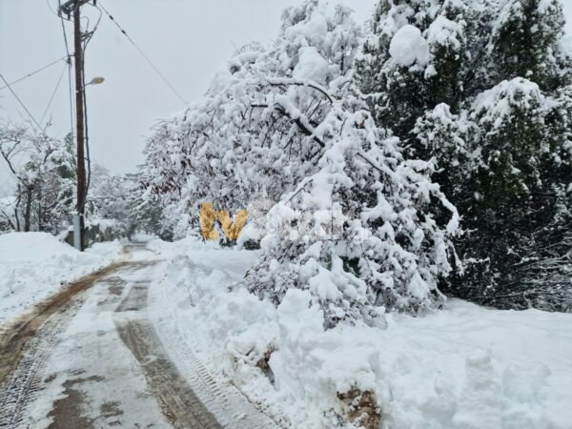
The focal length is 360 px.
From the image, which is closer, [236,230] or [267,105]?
[267,105]

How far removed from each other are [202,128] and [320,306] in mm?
3928

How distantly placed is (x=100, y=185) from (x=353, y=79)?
164 ft

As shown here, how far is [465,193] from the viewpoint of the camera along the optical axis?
6.79 m

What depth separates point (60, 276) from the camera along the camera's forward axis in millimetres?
10711

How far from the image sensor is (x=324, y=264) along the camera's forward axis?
5.46 metres

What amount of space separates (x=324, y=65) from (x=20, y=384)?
277 inches

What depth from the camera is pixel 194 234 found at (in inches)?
1104

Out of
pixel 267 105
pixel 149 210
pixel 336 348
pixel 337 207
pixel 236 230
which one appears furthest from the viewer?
pixel 149 210

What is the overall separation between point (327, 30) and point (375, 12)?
1120mm

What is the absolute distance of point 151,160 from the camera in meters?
7.62

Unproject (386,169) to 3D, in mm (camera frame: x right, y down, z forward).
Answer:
(1613, -726, 5754)

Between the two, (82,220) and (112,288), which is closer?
(112,288)

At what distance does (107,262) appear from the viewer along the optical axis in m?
15.4

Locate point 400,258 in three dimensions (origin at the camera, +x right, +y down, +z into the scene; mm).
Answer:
(1780, 687, 5559)

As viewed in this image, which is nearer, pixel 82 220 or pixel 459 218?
pixel 459 218

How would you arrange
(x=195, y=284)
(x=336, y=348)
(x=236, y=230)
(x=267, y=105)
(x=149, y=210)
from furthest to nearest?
(x=149, y=210) → (x=236, y=230) → (x=195, y=284) → (x=267, y=105) → (x=336, y=348)

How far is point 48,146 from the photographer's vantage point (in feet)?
76.1

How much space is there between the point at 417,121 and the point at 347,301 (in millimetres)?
3952

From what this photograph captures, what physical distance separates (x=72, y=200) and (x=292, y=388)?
26503mm

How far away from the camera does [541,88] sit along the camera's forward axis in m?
6.93

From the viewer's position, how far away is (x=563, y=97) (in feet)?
21.2

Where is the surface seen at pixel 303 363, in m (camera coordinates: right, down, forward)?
(0.18, 1.55, 3.73)
